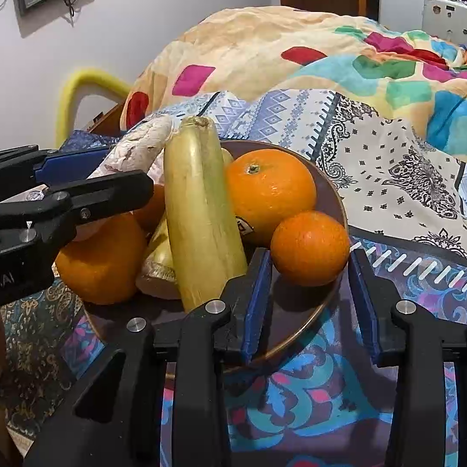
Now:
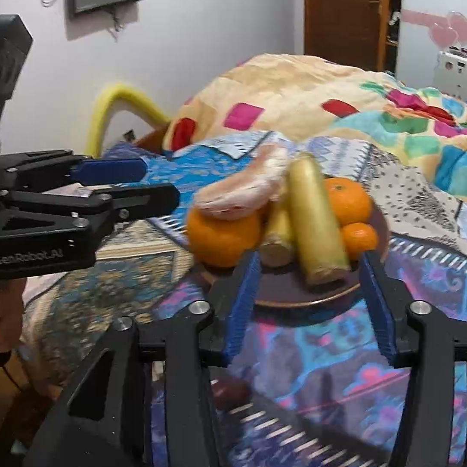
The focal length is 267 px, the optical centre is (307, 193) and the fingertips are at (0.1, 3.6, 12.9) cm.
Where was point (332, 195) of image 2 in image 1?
[240, 183]
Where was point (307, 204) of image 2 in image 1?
[184, 209]
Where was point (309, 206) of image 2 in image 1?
[187, 213]
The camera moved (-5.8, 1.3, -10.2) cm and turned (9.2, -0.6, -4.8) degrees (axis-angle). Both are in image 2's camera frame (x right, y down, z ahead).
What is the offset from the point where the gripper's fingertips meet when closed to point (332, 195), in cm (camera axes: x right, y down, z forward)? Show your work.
Match in image 1: (240, 183)
Lens distortion: small
With the camera's turn undone = (240, 183) rotated by (-9.2, 0.6, 4.8) degrees = (242, 220)
Shift in x = 242 - 332 = -90 px
Pixels from centre = 242 - 307 = -65 px
Depth = (focal length * move right - pixels from centre * move ahead) / shift = (267 * (-5.8) - (-65) * (-10.2)) / (-90) = (-1548.6 - 663) / (-90) = -2211.6 / (-90) = 24.6 cm
Right of the camera = (x - centre x) * depth / focal length = (332 - 307) * 24.6 / 267 = 2.3 cm
Down from the camera = (y - centre y) * depth / focal length = (195 - 193) * 24.6 / 267 = 0.2 cm
From the fingertips = (right, down, depth) - fingertips = (2.3, 0.2, 24.6) - (0.1, 3.6, 12.9) = (2.2, -3.4, 11.7) cm
Is that point where the fingertips would close? no
